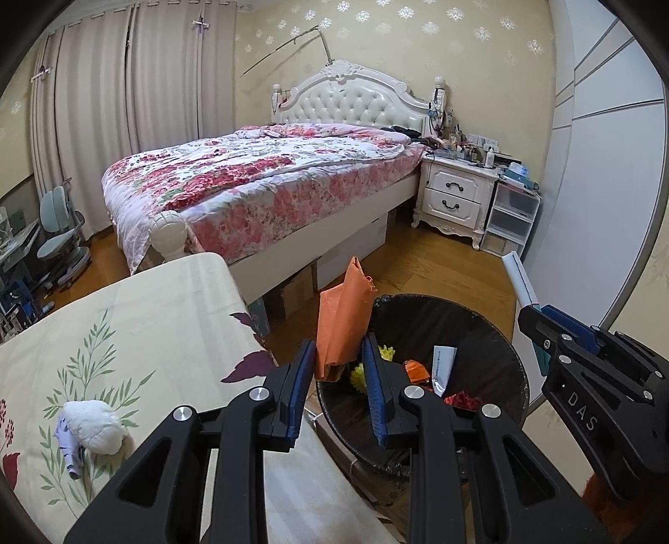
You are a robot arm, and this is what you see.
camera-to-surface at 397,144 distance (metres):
1.36
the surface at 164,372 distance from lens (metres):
0.18
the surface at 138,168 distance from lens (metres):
1.12
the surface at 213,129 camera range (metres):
2.42
